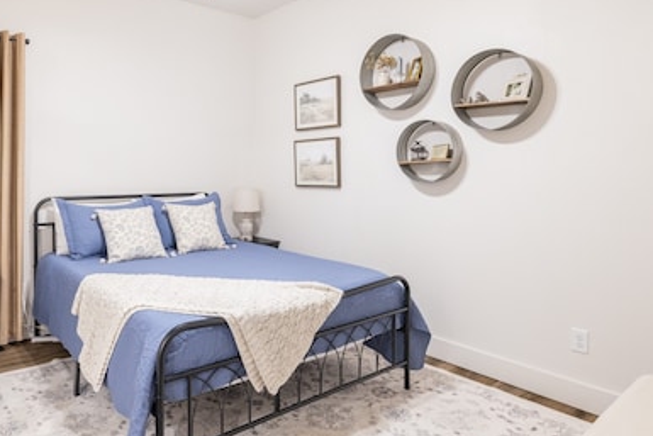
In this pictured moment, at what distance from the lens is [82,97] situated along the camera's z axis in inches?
143

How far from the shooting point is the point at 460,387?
3.22 metres

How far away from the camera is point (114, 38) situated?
379cm

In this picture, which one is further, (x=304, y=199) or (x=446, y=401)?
(x=304, y=199)

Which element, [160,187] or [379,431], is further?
[160,187]

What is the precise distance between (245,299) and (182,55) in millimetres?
2873

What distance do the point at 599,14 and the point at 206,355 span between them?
270cm

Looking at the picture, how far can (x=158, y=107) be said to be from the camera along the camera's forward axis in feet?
13.6

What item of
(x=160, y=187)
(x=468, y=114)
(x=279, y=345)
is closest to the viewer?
(x=279, y=345)

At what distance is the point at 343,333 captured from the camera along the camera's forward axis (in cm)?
269

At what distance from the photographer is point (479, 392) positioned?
317 cm

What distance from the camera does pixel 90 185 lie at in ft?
12.3

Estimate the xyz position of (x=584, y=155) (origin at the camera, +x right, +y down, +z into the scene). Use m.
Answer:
(1.38, -0.36, 2.96)

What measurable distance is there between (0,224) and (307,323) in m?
2.35

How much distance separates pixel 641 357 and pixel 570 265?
540 millimetres

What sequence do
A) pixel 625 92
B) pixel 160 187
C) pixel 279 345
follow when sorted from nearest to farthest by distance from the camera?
pixel 279 345 < pixel 625 92 < pixel 160 187

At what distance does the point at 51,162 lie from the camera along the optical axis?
3493mm

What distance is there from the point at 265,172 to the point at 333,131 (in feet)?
3.17

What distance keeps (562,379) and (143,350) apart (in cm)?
242

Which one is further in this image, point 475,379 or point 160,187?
point 160,187

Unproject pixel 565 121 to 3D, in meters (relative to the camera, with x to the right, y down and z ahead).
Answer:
(1.32, -0.56, 3.01)

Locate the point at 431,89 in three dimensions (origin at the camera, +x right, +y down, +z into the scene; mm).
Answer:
(707, -913, 3546)

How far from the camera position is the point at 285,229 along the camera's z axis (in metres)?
4.68
